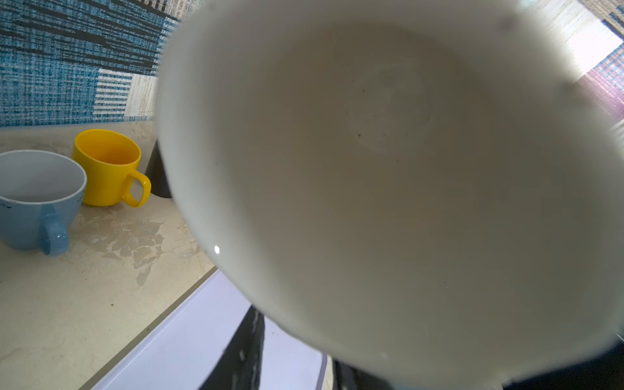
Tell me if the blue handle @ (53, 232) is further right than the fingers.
no
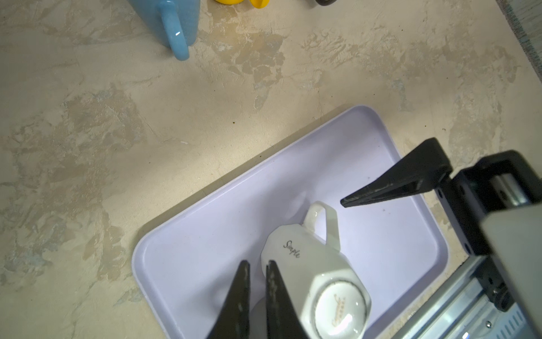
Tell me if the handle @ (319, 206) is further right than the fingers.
yes
